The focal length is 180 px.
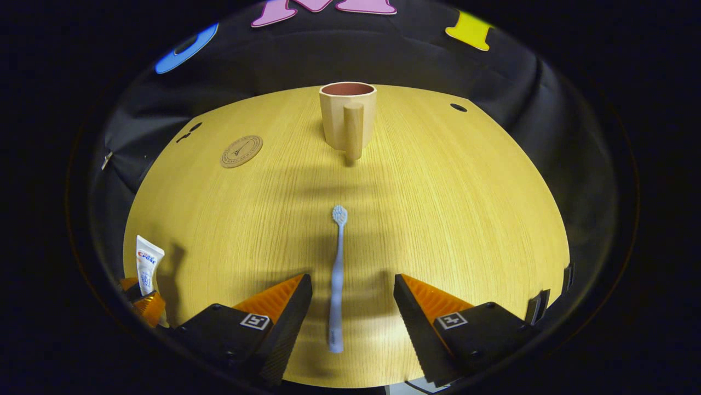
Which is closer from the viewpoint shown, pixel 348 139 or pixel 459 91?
pixel 348 139

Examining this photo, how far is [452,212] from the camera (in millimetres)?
191

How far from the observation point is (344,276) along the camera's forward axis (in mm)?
158

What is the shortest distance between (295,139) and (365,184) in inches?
6.23

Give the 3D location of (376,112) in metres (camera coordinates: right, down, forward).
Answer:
(0.054, -0.213, 0.318)

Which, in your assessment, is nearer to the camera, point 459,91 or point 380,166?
point 380,166

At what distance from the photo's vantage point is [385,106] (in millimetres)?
335

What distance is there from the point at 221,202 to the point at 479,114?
683 mm

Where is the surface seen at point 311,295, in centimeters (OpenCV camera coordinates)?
(-3.6, 9.9, 14.2)

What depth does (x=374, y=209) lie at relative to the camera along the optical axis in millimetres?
196

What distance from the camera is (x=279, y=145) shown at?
0.868 feet

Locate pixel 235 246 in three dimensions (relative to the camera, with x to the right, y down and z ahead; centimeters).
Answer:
(-13.7, 5.9, 17.2)

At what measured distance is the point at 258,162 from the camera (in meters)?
0.244

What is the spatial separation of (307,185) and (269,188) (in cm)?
5.3

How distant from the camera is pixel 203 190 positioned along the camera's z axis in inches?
8.57

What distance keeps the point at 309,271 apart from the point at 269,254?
0.049 meters

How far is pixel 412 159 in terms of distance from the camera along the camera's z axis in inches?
9.39

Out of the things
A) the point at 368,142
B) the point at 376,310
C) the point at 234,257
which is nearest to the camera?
the point at 376,310

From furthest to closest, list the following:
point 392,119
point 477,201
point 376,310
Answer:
point 392,119 > point 477,201 > point 376,310

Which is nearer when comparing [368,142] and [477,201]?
[477,201]

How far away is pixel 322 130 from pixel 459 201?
25.2 centimetres

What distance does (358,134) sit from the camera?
17.9cm

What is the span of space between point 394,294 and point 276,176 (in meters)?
0.216
